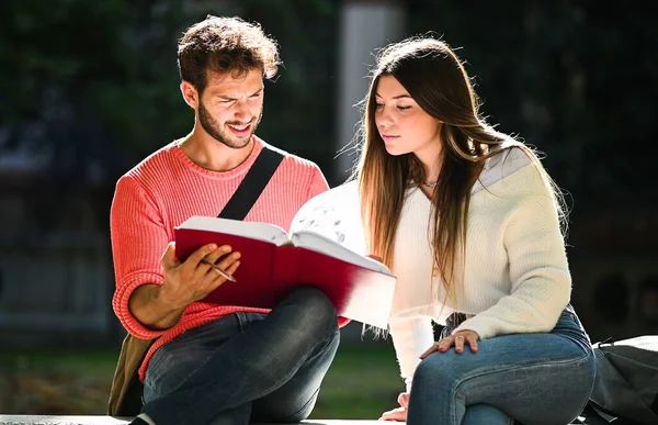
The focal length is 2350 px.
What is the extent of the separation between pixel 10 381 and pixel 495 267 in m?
10.1

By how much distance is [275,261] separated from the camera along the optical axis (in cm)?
559

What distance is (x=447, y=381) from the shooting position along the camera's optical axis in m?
5.41

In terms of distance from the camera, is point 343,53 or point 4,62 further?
point 343,53

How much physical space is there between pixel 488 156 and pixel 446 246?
311 millimetres

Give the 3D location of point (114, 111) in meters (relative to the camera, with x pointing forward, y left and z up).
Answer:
(20.45, 1.86, 0.88)

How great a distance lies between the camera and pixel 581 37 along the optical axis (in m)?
21.8

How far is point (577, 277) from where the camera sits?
76.8 ft

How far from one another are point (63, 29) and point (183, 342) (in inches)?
567

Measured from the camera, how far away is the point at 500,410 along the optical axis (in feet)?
18.6

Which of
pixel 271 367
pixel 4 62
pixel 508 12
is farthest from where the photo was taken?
pixel 508 12

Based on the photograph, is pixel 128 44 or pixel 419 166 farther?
pixel 128 44

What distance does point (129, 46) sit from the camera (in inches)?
830

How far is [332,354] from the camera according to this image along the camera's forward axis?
618 centimetres

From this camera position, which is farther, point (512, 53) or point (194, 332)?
point (512, 53)

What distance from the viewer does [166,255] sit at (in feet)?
18.3

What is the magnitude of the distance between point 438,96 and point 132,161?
54.4ft

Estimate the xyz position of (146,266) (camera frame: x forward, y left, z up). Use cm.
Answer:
(597, 46, -14)

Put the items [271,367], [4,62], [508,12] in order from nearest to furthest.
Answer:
[271,367] → [4,62] → [508,12]

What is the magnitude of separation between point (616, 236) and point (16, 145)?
234 inches

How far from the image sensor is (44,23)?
1991 cm

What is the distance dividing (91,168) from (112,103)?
233 centimetres

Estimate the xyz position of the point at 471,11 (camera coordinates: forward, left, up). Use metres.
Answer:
(24.31, -1.47, 2.07)
